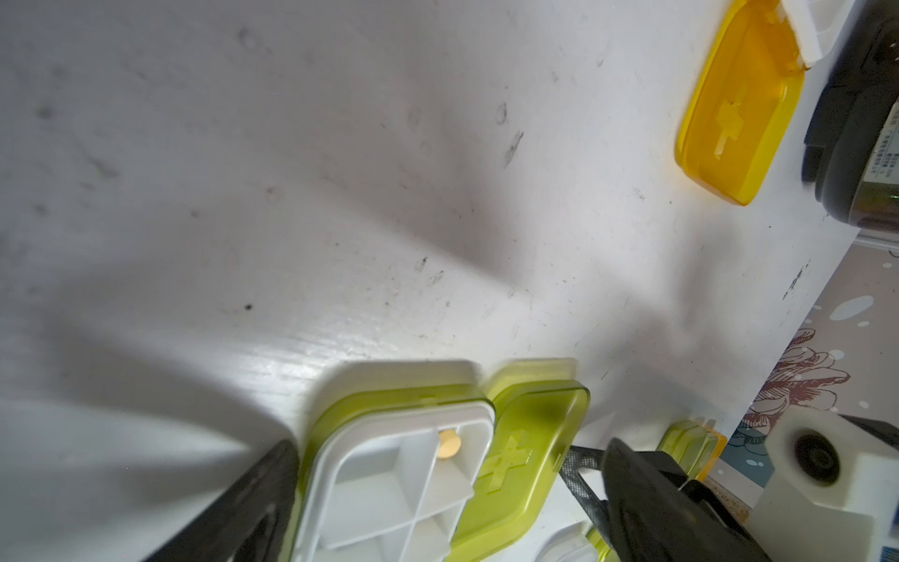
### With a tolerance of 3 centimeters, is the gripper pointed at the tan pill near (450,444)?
yes

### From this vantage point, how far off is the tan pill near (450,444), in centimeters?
11.8 centimeters

